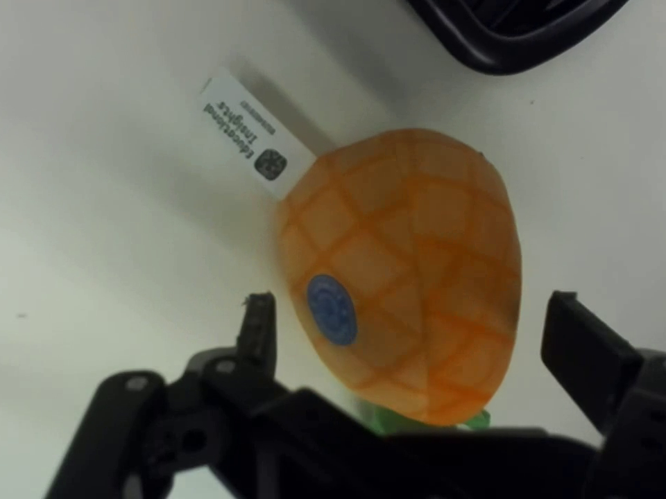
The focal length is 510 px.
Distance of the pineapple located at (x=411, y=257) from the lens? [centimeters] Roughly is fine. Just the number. 14
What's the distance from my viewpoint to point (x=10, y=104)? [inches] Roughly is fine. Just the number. 7
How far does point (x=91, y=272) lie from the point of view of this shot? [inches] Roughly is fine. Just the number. 7
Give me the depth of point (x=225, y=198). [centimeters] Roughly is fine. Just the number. 20
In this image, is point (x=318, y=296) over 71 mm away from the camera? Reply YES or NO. YES
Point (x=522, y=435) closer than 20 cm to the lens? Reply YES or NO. YES
